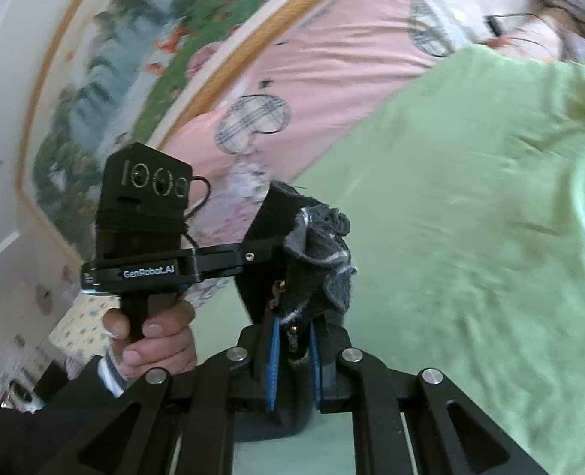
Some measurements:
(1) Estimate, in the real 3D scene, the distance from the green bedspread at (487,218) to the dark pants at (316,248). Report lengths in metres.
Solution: 0.186 m
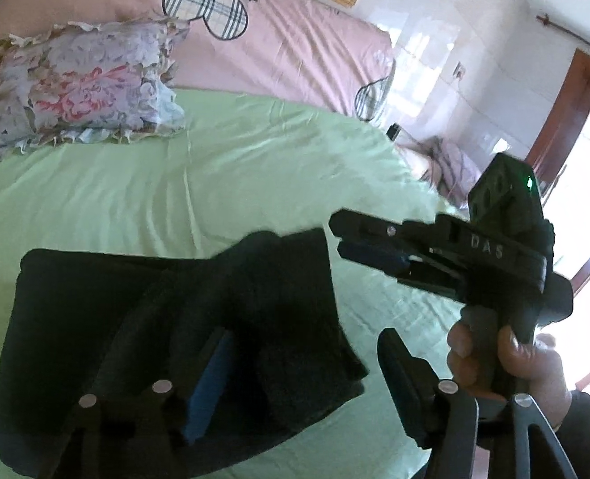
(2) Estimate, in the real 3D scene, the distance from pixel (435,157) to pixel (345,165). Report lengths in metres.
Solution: 1.172 m
